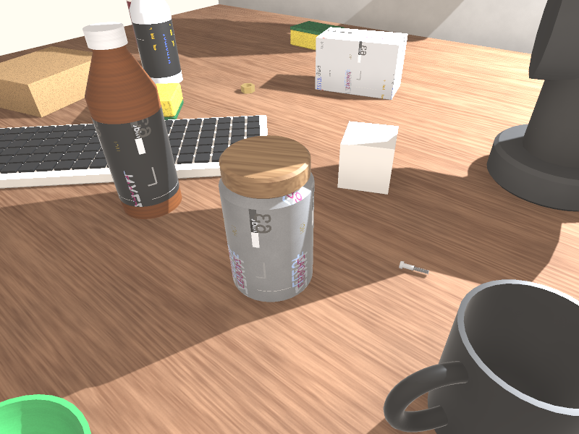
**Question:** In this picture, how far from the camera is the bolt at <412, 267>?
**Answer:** That's 327 mm.

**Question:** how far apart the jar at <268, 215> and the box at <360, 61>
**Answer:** My estimate is 430 mm.

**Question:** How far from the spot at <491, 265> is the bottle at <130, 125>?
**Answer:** Roughly 320 mm in a straight line.

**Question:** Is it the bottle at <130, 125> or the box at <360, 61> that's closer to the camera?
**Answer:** The closer one is the bottle.

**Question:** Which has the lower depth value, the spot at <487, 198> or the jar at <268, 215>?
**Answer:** It's the jar at <268, 215>.

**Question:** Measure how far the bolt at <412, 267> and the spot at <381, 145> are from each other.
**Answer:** approx 129 mm

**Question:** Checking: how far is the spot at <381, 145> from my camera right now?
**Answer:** Looks like 391 mm.

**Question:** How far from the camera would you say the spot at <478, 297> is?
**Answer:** It's roughly 217 mm from the lens.

